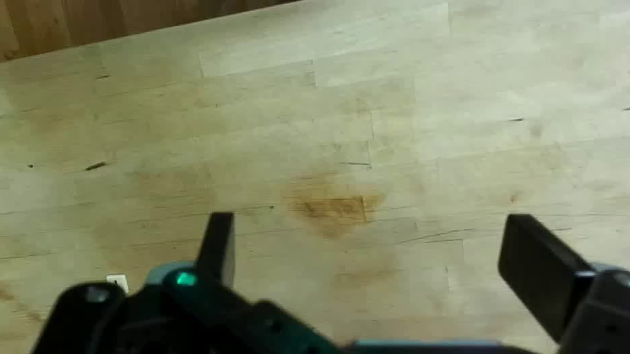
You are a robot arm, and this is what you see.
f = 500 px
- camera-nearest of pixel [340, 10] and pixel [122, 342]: pixel [122, 342]
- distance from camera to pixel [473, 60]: 378 mm
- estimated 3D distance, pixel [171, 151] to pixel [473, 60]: 254 mm
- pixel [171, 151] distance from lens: 427 mm
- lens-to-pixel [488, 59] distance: 377 mm
